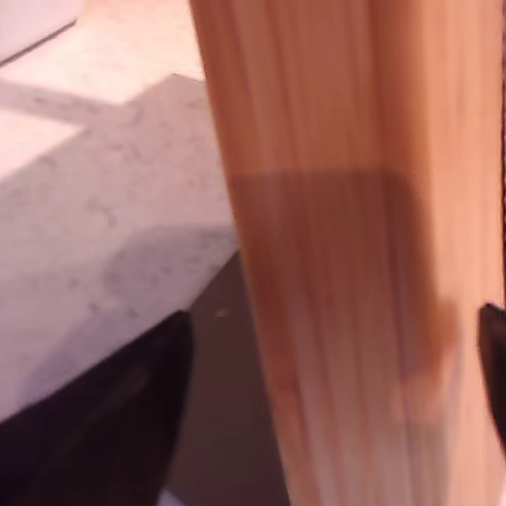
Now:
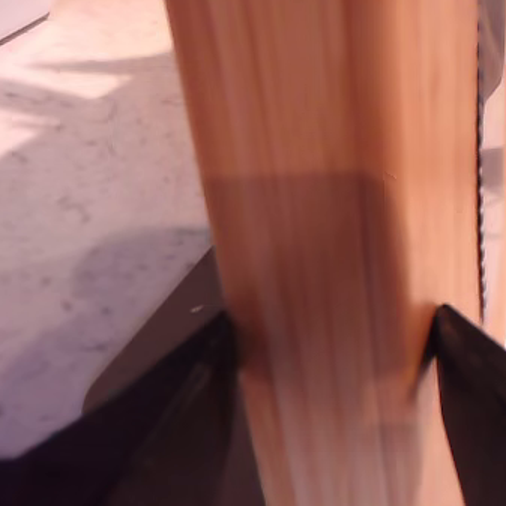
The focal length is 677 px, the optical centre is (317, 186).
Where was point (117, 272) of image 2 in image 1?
[143, 274]
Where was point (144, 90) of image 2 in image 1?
[169, 94]
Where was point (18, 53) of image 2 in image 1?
[47, 59]
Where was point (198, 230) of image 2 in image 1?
[223, 233]
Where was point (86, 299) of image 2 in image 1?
[112, 301]
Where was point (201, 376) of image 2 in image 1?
on the gripper
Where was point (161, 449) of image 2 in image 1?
on the gripper
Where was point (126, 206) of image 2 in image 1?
[151, 209]
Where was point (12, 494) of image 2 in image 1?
on the gripper
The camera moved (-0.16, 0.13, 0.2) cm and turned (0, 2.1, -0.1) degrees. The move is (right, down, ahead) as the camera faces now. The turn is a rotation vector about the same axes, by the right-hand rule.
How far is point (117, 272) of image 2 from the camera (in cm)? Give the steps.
Same point in image 1: (143, 274)
Lens distortion: small
Without the rotation = (143, 274) rotated by (0, -2.1, 0.1) degrees = (116, 275)
Parallax in y = 275 - 272 = 3 px, too small to triangulate
Depth ≈ 26.0 cm
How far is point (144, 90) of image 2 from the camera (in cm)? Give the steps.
Same point in image 1: (169, 94)
Lens distortion: small
Without the rotation = (169, 94) rotated by (0, -2.1, 0.1) degrees = (143, 93)
Parallax in y = 93 - 90 = 3 px, too small to triangulate
Depth ≈ 37.5 cm
